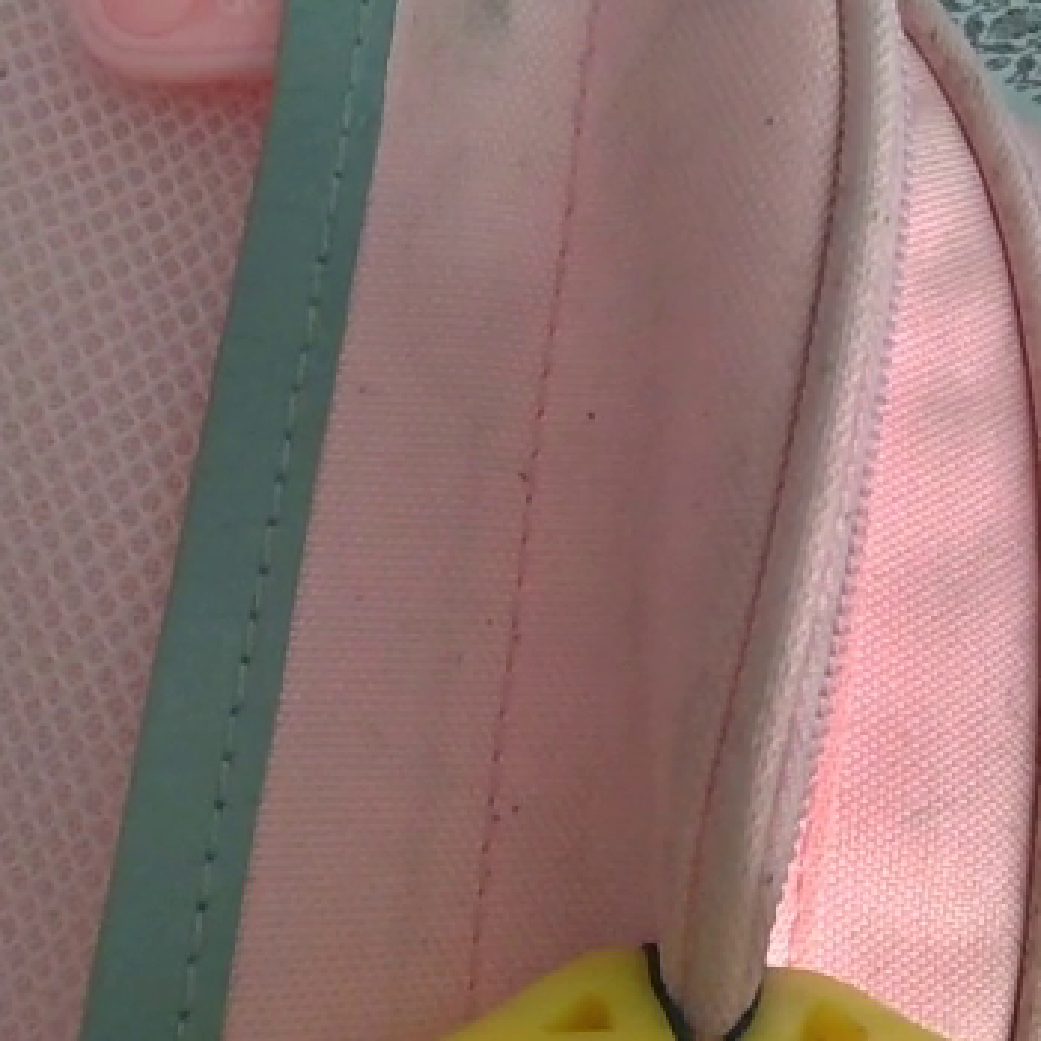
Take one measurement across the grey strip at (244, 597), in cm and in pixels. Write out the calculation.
True size: about 1.1 cm
Edges: (173, 585), (290, 606)
Size in the image = sqrt((290 - 173)^2 + (606 - 585)^2) = 119 px
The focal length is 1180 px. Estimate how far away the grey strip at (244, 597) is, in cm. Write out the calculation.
Distance = focal length * true size / size in the image = 1180 * 1.1 / 119 = 10.9 cm
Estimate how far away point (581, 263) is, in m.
0.11
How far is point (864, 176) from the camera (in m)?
0.10
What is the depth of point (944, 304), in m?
0.12
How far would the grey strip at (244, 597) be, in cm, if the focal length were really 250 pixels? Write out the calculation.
Distance = focal length * true size / size in the image = 250 * 1.1 / 119 = 2.3 cm
